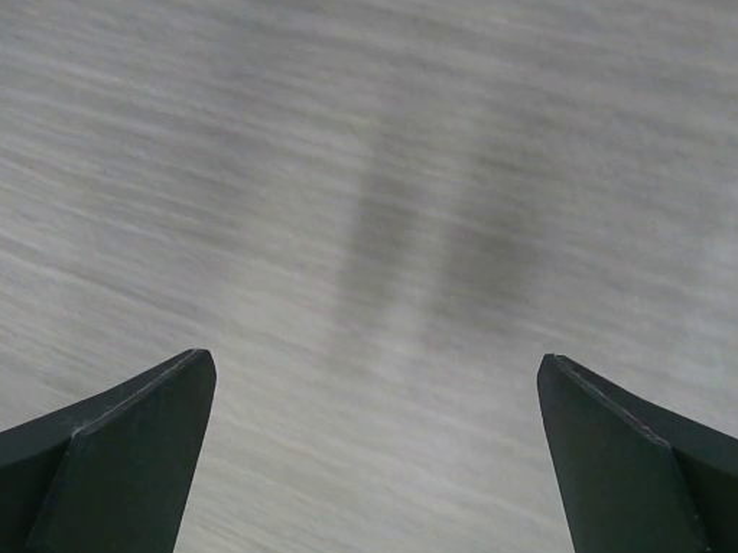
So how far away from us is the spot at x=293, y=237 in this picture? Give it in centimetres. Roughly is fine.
The spot at x=293, y=237 sits about 27 centimetres away.
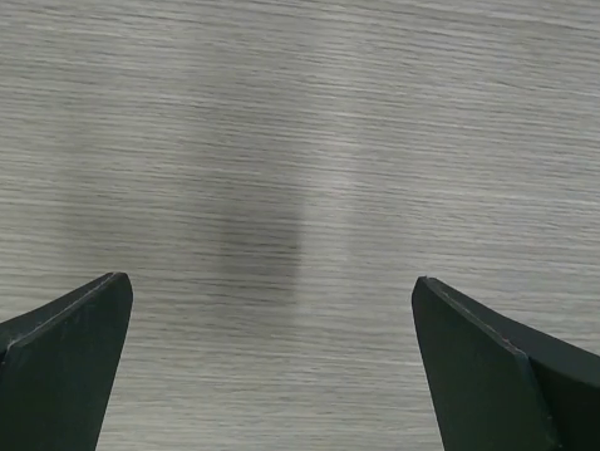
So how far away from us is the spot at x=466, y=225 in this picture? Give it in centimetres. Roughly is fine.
The spot at x=466, y=225 sits about 24 centimetres away.
